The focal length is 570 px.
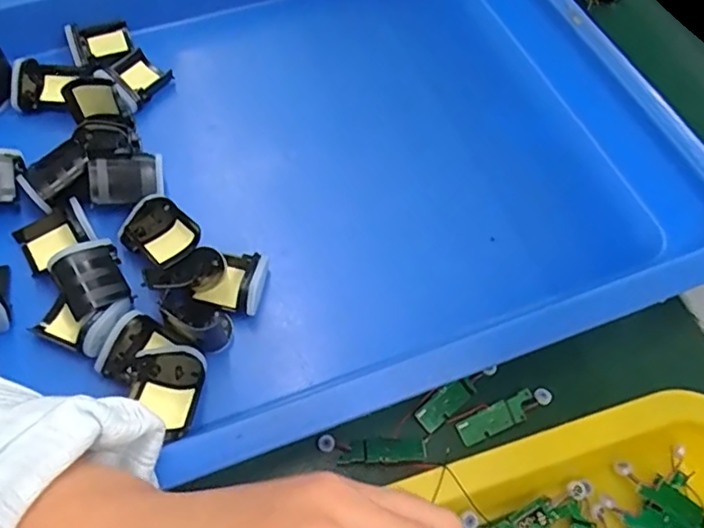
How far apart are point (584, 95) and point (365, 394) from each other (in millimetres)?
259

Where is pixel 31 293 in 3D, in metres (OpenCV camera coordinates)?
(-0.180, 0.017, 0.309)

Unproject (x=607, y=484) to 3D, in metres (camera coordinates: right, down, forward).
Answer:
(0.123, 0.107, 0.294)

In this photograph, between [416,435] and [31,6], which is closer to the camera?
[416,435]

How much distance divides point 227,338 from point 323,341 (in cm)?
5.3

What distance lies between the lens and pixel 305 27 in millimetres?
422

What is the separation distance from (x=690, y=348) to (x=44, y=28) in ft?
1.45

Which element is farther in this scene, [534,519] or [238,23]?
[238,23]

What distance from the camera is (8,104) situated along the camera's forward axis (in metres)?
0.36

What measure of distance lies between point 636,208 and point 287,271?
0.22 meters

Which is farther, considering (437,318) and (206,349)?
(437,318)

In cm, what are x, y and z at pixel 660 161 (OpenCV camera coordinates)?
(18.5, -6.2, 35.9)

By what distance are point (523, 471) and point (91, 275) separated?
233 millimetres

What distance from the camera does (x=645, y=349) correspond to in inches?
12.98

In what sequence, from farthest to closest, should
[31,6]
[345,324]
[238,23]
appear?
[238,23]
[31,6]
[345,324]

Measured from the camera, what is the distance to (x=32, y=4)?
1.181ft

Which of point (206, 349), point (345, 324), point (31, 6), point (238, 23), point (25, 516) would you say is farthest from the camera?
point (238, 23)

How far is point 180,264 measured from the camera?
1.012 ft

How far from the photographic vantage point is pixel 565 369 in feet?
1.05

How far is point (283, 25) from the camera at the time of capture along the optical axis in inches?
16.52

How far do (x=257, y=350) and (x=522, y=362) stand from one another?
0.465 ft

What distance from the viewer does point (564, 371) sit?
31.9 cm

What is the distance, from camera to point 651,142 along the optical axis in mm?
364
